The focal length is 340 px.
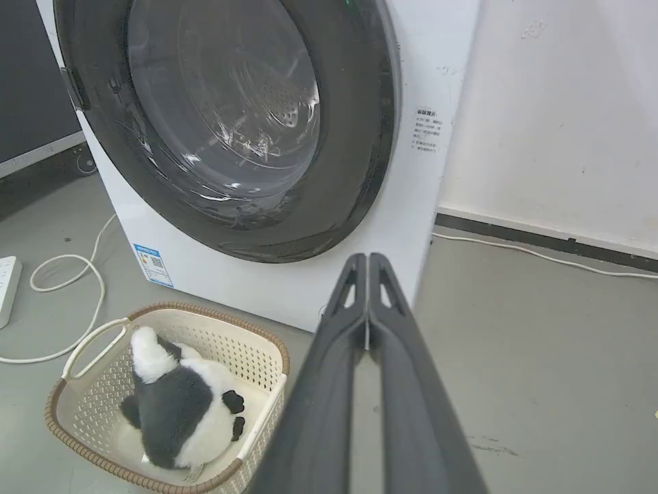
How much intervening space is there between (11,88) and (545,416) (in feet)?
5.10

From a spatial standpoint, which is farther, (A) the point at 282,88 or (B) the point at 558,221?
(B) the point at 558,221

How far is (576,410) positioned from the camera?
0.57 metres

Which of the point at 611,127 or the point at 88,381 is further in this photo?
the point at 611,127

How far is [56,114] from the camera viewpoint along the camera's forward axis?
1.16m

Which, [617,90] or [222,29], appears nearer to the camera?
[222,29]

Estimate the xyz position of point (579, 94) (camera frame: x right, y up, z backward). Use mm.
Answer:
(560, 344, -718)

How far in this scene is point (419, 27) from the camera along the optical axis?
347mm

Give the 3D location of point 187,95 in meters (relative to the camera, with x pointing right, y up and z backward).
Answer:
(-0.216, 0.235, -0.565)

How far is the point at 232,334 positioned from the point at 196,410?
0.446 feet

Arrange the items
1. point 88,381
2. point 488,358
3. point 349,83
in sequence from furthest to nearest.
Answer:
point 488,358
point 88,381
point 349,83

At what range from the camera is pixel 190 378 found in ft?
1.71

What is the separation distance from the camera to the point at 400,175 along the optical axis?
43.6 cm

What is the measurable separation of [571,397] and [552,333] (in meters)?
0.16

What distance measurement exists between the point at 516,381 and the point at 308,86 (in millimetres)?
647

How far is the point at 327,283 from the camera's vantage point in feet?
1.95

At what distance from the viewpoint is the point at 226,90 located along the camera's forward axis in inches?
20.79

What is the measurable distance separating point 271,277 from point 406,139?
1.163 ft

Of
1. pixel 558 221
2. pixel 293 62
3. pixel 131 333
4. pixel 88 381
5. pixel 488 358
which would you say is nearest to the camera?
pixel 293 62

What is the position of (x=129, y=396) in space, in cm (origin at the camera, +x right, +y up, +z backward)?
(-33.8, -25.5, -59.0)

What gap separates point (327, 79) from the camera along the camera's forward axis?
0.38 metres

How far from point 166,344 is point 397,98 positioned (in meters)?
0.51

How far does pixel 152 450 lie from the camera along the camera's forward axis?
0.48 m
